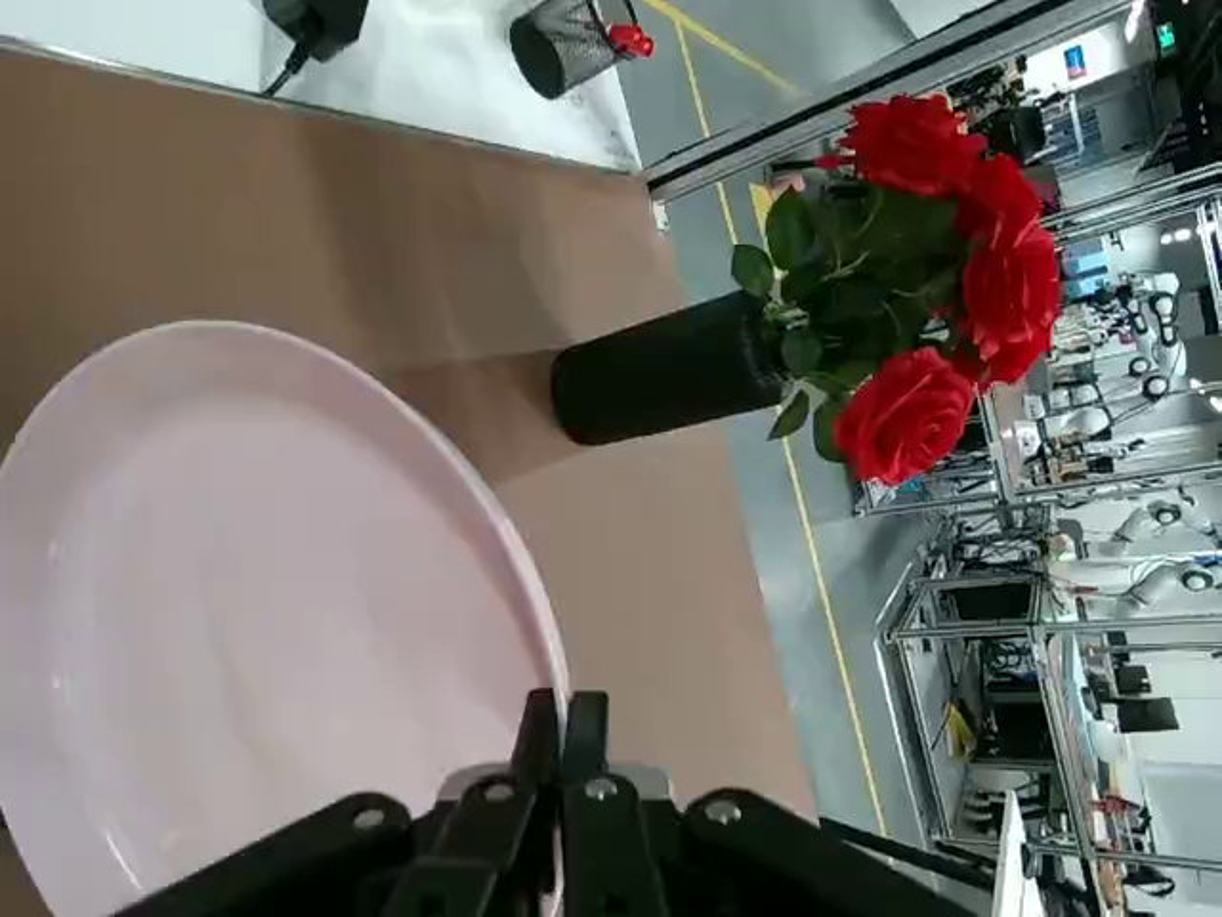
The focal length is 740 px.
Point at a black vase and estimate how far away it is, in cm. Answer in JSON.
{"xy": [697, 363], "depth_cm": 57.1}
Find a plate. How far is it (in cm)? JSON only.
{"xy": [273, 602], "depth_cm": 18.5}
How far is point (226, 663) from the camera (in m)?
0.191
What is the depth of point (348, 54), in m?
0.534
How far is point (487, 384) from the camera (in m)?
0.589
